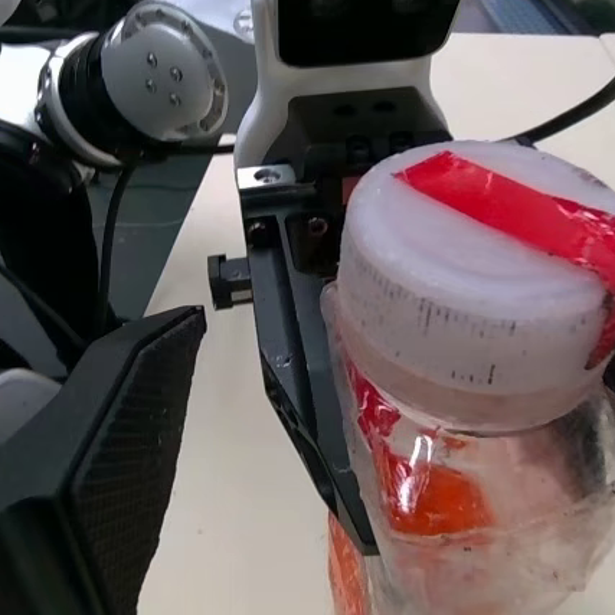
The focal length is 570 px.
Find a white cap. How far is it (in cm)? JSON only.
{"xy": [476, 326], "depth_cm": 6.6}
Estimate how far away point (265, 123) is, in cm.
14.6
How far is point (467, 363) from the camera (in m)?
0.069
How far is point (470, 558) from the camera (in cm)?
8.2
